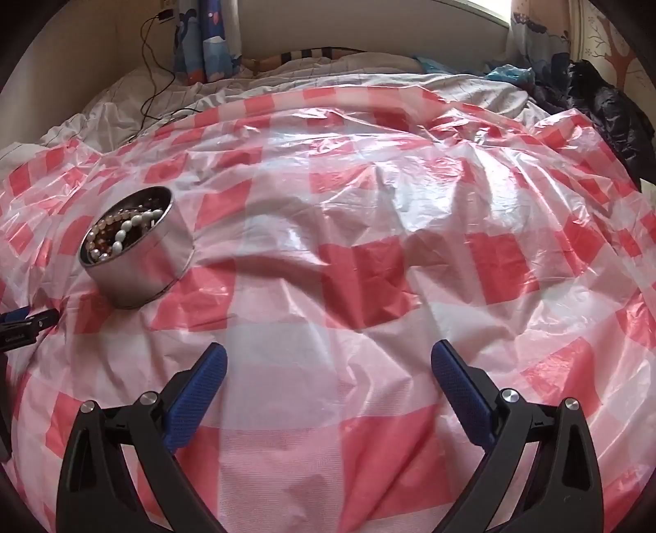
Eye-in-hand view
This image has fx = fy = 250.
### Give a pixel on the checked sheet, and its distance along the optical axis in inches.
[369, 267], 5.9 inches

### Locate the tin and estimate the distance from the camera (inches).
[156, 271], 5.6 inches

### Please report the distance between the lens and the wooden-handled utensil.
not in the image

